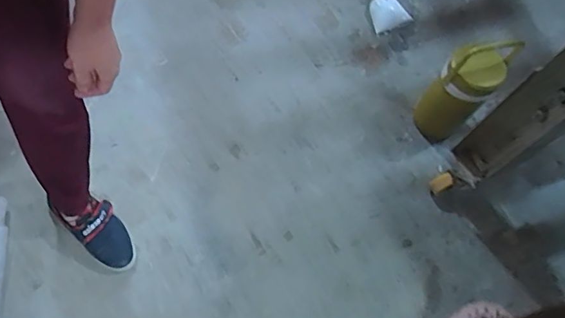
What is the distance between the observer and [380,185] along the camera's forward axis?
1191 millimetres

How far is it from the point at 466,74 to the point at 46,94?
2.891ft

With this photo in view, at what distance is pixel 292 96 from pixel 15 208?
71.8 centimetres

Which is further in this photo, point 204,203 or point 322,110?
point 322,110

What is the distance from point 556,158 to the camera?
1.267 meters

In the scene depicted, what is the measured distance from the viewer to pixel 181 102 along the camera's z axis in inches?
47.56

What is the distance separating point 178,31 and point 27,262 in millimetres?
712

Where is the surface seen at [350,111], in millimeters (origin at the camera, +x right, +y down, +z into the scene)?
(171, -121, 1242)

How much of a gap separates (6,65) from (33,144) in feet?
0.740

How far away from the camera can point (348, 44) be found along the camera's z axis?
1.333 m

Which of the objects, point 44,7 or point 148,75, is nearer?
point 44,7

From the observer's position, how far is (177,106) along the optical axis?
3.947 ft

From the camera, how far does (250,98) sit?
122.1 centimetres

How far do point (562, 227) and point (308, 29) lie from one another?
81.4 centimetres

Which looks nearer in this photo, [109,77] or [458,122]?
[109,77]

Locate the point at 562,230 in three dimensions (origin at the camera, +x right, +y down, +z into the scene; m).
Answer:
(0.679, 0.176, 1.214)

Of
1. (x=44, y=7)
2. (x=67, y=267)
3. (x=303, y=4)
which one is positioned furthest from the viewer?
(x=303, y=4)

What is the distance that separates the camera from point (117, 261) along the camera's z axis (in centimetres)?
98.0

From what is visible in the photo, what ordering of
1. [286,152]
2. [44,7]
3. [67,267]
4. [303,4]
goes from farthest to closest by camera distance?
[303,4] > [286,152] > [67,267] > [44,7]

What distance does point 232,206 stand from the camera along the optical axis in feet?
3.589

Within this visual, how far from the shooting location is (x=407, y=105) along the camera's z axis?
1.300m

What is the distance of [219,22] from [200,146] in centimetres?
38.3

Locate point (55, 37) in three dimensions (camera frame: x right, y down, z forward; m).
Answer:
(-0.288, -0.155, 0.587)
